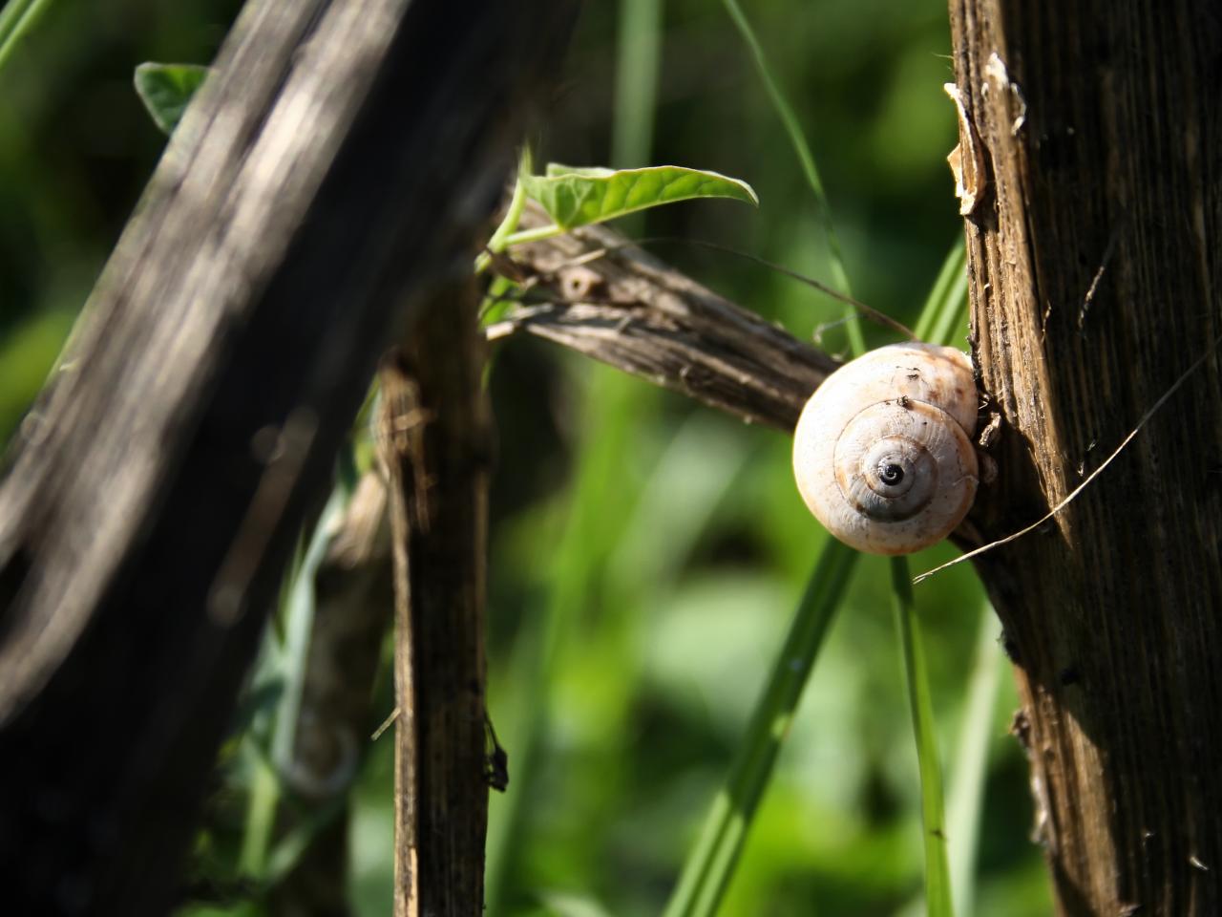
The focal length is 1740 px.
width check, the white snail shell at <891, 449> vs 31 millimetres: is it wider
No.
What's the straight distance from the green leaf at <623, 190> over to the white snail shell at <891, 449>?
29 millimetres.
